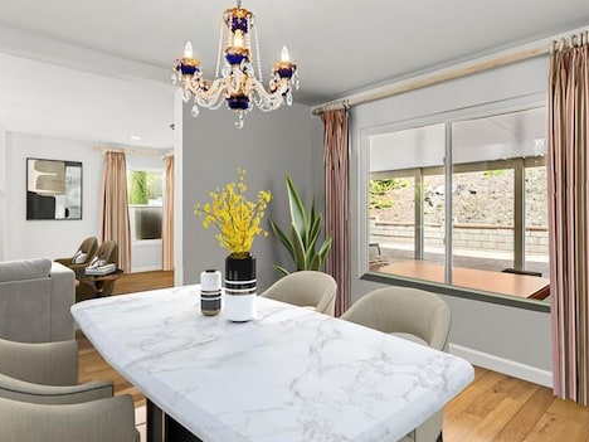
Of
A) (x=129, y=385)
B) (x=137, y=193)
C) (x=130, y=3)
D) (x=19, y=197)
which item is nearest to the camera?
(x=130, y=3)

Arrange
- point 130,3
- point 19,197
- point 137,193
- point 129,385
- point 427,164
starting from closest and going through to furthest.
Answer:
point 130,3 → point 129,385 → point 427,164 → point 19,197 → point 137,193

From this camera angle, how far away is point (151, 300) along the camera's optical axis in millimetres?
1988

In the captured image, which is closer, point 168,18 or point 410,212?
point 168,18

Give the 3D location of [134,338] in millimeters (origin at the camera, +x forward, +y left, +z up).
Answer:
(1412, 568, -413)

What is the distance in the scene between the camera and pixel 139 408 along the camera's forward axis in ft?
8.19

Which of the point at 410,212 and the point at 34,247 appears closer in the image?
the point at 410,212

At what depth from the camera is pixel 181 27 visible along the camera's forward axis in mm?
2532

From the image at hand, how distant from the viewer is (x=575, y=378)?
2523mm

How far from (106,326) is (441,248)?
2.81 metres

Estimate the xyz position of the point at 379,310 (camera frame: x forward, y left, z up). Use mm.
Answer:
(1964, -418, -438)

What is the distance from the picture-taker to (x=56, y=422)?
1050 millimetres

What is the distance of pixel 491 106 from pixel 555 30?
623mm

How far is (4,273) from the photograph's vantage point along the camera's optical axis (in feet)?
10.2

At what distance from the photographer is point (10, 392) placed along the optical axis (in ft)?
3.83

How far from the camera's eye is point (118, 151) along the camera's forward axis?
7.28m

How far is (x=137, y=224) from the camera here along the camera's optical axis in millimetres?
7919

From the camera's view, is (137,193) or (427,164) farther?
(137,193)

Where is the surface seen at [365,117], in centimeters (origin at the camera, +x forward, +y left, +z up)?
(393, -71, 104)

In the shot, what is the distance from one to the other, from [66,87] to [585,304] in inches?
188

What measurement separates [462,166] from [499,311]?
3.92ft

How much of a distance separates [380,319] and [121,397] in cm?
121

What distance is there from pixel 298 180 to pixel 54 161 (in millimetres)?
4776
